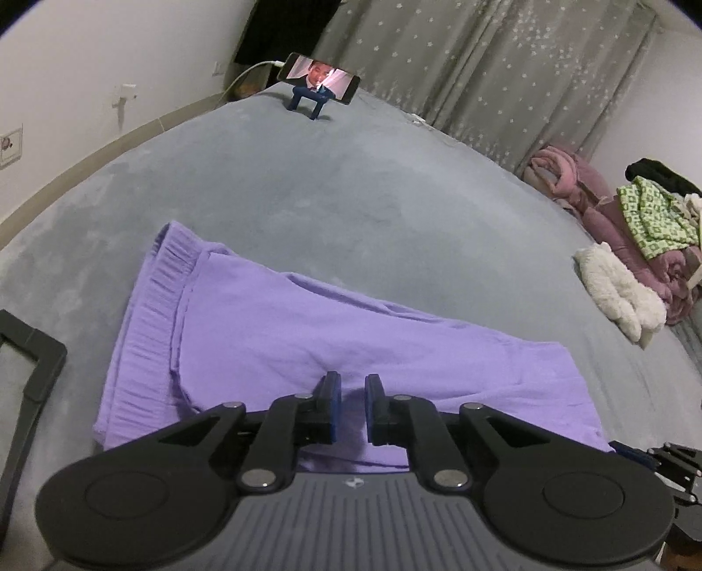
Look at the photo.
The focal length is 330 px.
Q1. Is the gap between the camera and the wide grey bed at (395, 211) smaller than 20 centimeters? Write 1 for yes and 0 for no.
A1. 0

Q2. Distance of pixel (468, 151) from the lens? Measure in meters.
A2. Approximately 1.125 meters.

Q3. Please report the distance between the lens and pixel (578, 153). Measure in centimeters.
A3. Approximately 200.9 centimeters.

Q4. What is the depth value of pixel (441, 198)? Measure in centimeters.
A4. Approximately 48.8 centimeters.

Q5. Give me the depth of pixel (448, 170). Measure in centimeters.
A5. Approximately 67.9 centimeters.

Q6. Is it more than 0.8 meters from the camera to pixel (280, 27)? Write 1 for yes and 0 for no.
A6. 1

